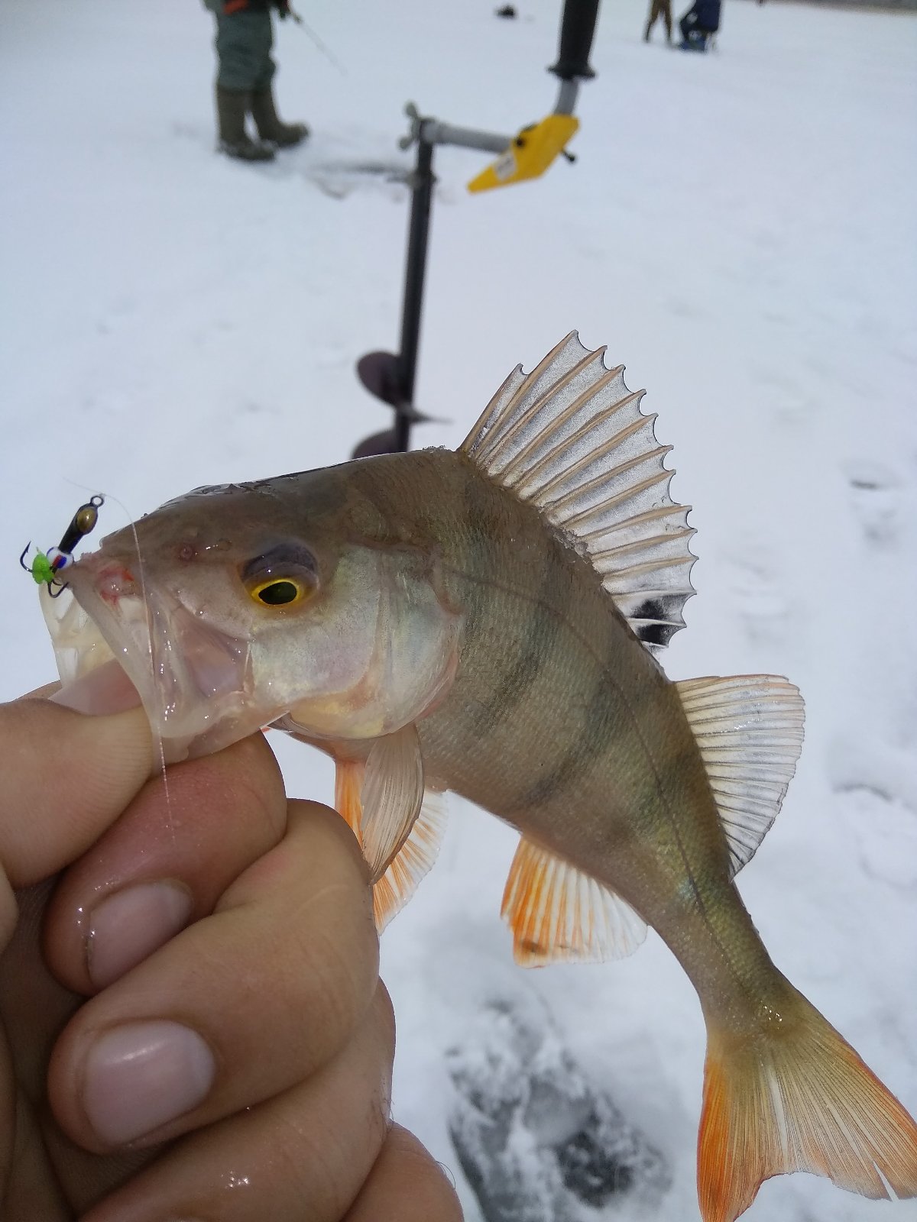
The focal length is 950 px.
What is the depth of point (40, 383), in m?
2.534
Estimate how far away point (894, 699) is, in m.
1.965
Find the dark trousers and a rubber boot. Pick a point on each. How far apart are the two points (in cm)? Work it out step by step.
Dark trousers: pixel (244, 50), depth ~ 417.7 cm
Rubber boot: pixel (238, 127), depth ~ 444.0 cm
Difference across the image ~ 22.6 cm
Depth difference = 444.0 - 417.7 = 26.3 cm
Straight-line distance = sqrt(difference across the image**2 + depth difference**2) = sqrt(22.6**2 + 26.3**2) = 34.7 cm
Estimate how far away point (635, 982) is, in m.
1.509
